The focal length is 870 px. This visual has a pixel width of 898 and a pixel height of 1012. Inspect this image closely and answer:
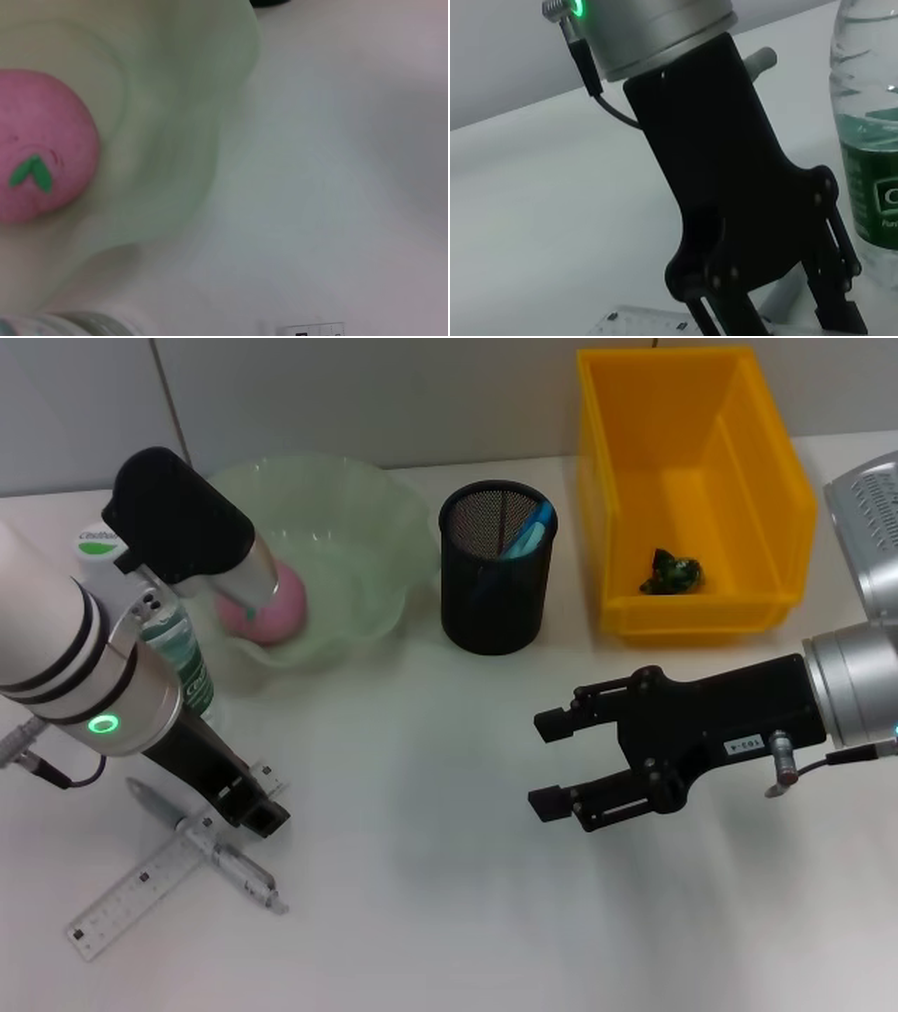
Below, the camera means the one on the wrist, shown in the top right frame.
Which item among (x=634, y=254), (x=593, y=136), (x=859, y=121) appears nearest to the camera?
(x=859, y=121)

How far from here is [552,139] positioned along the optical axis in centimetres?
71.7

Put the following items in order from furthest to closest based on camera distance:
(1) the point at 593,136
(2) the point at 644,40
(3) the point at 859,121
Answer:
1. (1) the point at 593,136
2. (3) the point at 859,121
3. (2) the point at 644,40

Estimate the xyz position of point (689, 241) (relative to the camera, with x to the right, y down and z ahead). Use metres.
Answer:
(0.006, 0.029, 0.340)

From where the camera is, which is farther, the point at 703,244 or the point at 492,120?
the point at 492,120

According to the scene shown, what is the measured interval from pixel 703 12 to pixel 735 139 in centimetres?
4.9

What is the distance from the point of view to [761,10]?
842mm

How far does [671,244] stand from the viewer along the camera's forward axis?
52.5 centimetres

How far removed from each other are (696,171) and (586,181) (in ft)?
1.02

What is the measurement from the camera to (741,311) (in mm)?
338

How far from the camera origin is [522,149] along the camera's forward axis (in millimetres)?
714

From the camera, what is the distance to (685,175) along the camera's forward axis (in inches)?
13.06

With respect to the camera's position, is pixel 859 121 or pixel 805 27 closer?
pixel 859 121

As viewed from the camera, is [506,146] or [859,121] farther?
[506,146]

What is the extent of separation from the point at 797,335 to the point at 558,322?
0.14 metres

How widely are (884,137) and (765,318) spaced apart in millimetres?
108

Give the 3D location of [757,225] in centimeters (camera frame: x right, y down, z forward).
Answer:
(3.3, 2.3, 33.9)

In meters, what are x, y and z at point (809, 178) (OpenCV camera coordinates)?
(0.054, 0.004, 0.350)

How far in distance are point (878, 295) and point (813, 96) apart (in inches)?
10.20

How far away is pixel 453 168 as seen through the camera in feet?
2.35

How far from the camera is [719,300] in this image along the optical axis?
331 mm

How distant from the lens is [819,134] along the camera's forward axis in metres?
0.60

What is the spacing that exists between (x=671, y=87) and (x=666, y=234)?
23.2 centimetres
